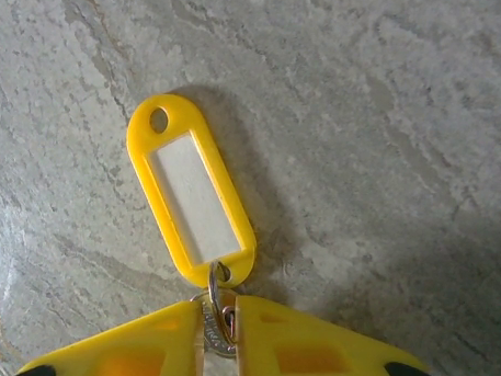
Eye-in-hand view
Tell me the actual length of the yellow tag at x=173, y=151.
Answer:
5 centimetres.
